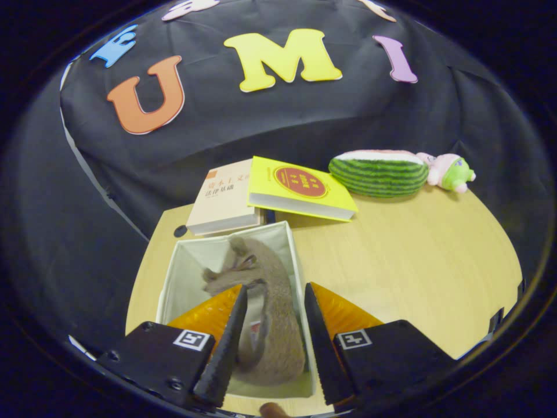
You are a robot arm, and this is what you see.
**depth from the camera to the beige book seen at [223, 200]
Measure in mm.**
It's about 411 millimeters away.

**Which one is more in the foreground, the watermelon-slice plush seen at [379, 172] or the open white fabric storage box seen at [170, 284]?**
The open white fabric storage box is nearer.

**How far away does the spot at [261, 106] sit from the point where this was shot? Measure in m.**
Close to 0.517 meters.

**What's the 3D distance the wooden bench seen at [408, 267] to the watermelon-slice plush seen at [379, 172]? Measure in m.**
Approximately 0.266 meters.

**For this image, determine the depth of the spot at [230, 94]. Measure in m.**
The camera is 0.478 meters from the spot at [230, 94].

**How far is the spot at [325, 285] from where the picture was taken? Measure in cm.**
32.7 centimeters, roughly.

